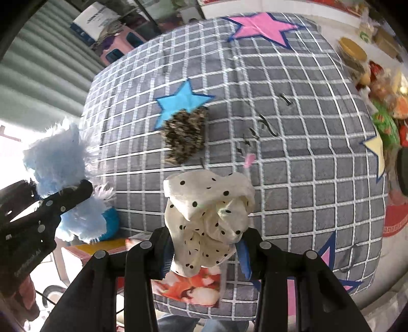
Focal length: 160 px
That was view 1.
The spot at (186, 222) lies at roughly 0.094 metres from the camera.
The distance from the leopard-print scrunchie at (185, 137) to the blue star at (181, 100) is 0.101 metres.
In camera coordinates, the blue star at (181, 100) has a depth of 0.287 metres.
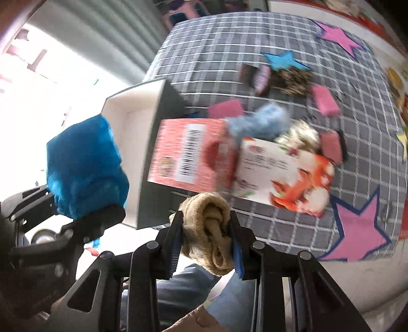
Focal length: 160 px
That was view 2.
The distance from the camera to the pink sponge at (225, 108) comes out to 0.291 metres.
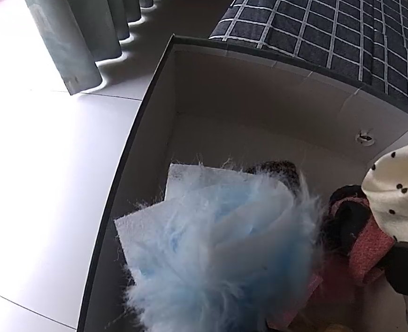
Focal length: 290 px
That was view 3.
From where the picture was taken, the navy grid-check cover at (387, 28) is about 0.371 metres away.
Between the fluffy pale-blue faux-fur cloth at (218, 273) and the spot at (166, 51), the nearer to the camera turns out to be the fluffy pale-blue faux-fur cloth at (218, 273).
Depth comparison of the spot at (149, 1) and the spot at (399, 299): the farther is the spot at (149, 1).
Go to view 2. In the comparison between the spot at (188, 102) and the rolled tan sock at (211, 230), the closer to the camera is the rolled tan sock at (211, 230).
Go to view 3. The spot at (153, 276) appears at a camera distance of 0.075 metres.
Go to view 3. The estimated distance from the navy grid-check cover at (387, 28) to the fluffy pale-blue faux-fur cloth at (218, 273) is 0.500 metres.
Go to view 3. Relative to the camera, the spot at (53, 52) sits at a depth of 0.750 metres.
